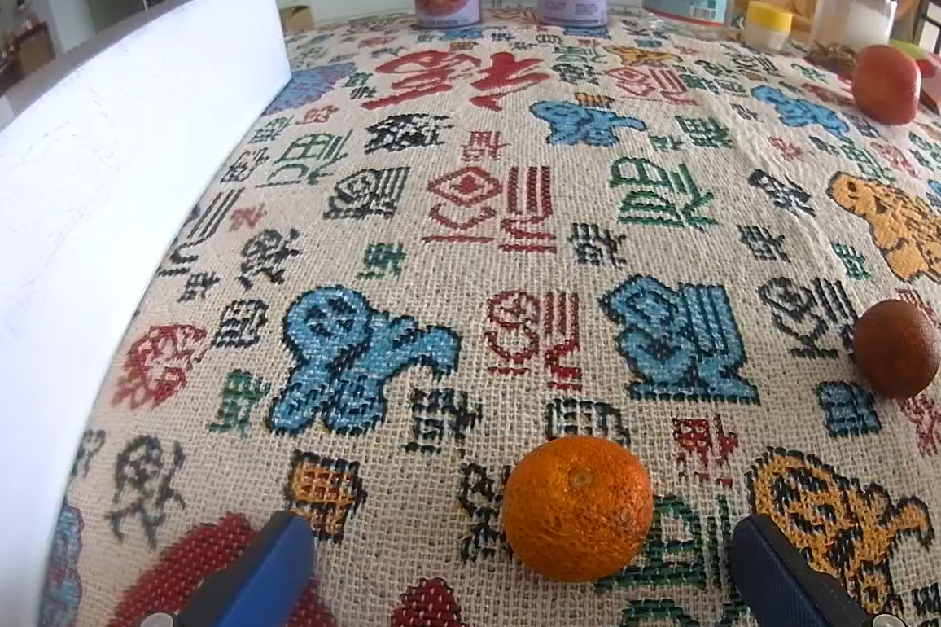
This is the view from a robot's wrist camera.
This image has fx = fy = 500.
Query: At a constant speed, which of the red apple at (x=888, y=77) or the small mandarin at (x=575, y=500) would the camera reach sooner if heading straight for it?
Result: The small mandarin
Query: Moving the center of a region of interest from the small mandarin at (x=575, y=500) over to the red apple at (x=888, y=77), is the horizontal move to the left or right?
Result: Right
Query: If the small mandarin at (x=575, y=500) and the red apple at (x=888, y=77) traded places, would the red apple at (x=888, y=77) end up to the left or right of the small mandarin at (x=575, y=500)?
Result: Left
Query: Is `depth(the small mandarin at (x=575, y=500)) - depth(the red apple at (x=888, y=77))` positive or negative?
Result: Negative
